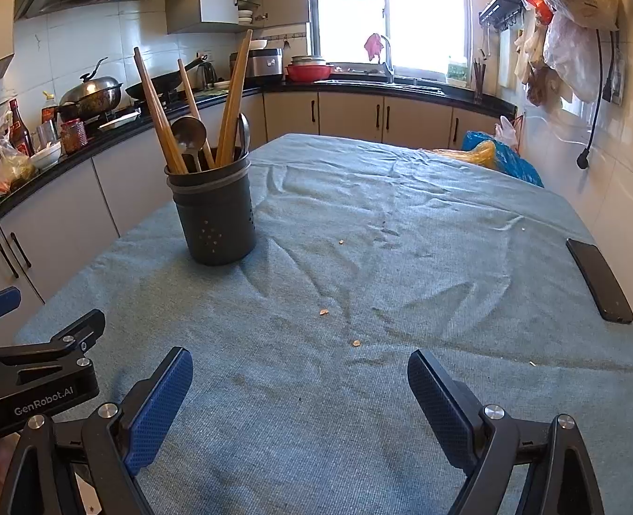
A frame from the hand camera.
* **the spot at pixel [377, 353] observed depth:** 7.9 inches
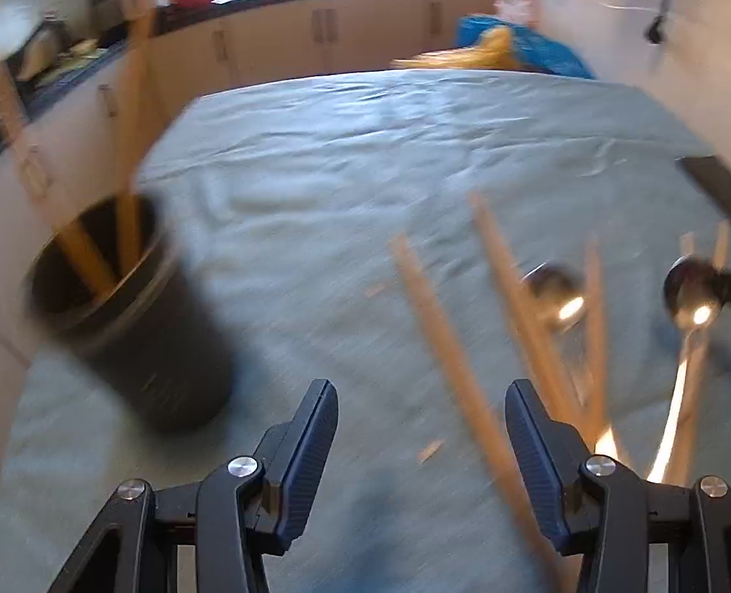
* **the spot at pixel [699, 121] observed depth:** 17.1 inches
